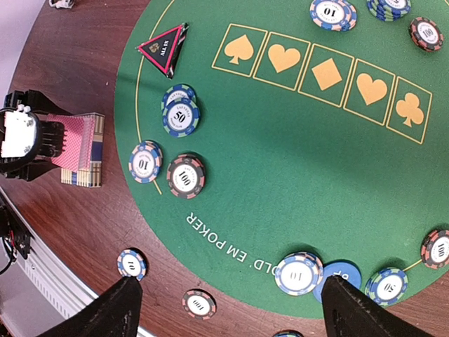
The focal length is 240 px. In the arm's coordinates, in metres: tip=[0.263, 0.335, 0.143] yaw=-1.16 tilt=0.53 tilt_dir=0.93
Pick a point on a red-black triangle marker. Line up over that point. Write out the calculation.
Red-black triangle marker: pixel (161, 50)
Going straight down, the gripper lands at: (270, 230)
Error right in the picture ≈ -0.106 m
Error up in the picture ≈ 0.190 m
Picture right, in the arm's axes = (cos(yaw), sin(yaw)) = (cos(-1.16), sin(-1.16)) = (0.399, -0.917)
Picture up, in the arm's axes = (-sin(yaw), cos(yaw)) = (0.917, 0.399)
Move = error right * picture right + error up * picture up = -0.106 * (0.399, -0.917) + 0.190 * (0.917, 0.399) = (0.132, 0.173) m
Target = tip + move = (0.263, 0.335) + (0.132, 0.173) = (0.395, 0.508) m
Distance to move = sqrt(0.132^2 + 0.173^2) = 0.218 m
Lined up to begin with (within 0.02 m)? 0.218 >= 0.02, so no
